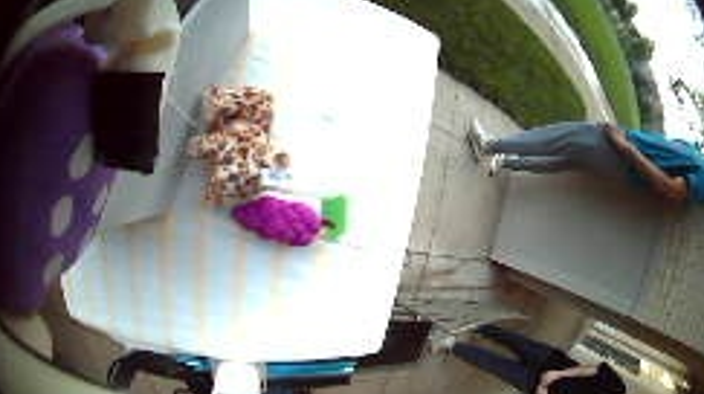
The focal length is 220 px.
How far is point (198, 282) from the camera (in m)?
0.293
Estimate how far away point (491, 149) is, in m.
1.217
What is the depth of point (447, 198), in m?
1.357
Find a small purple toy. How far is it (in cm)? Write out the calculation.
Pixel: (291, 224)
Edge pixels: (236, 208), (320, 229)
Size in the image = √((320 - 236)² + (229 - 208)²) = 87 px
Actual size ≈ 11.8 cm
Depth = focal length · actual size / size in the image = 220 · 11.8 / 87 = 29.8 cm
